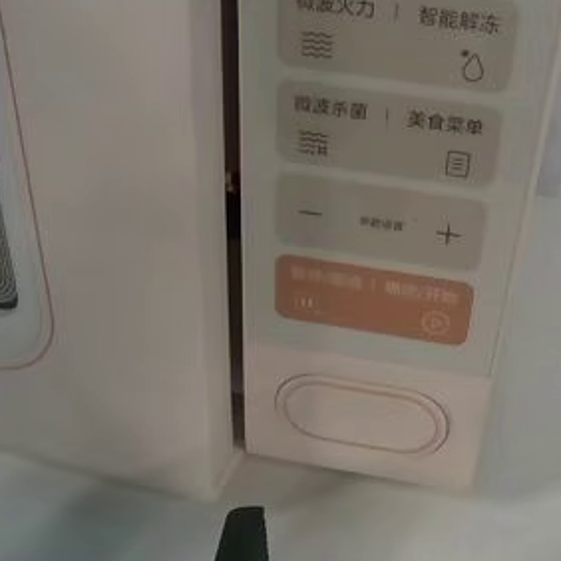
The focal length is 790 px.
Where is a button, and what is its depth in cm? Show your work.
Pixel: (361, 414)
Edges: (278, 401), (446, 429)
Size in the image = √((446 − 278)² + (429 − 401)²) = 170 px
Physical size ≈ 5.7 cm
Distance from the camera = focal length × physical size ÷ size in the image = 790 × 5.7 ÷ 170 = 26.5 cm
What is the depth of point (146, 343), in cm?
25.0
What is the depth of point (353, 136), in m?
0.208
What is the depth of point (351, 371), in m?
0.251
